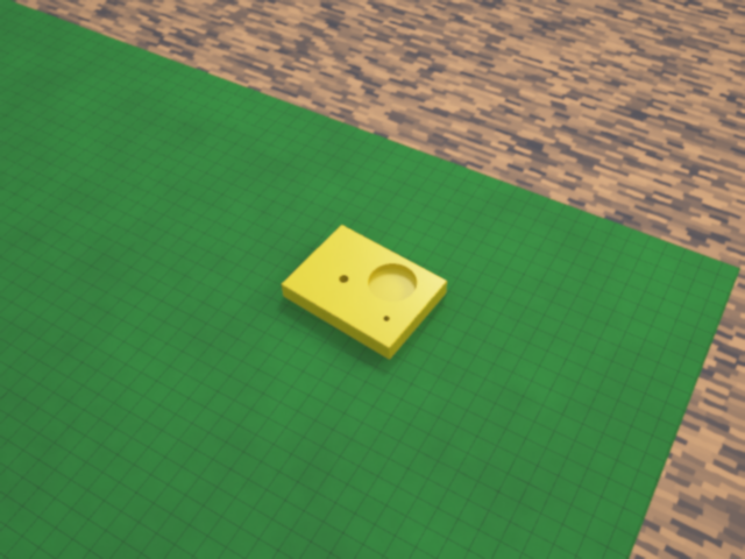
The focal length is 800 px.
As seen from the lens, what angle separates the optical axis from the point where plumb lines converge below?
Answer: ~39°
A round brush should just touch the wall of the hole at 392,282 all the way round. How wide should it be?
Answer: ~34 mm
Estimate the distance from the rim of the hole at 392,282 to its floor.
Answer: ~6 mm
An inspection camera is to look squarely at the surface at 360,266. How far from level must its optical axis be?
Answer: ~90°
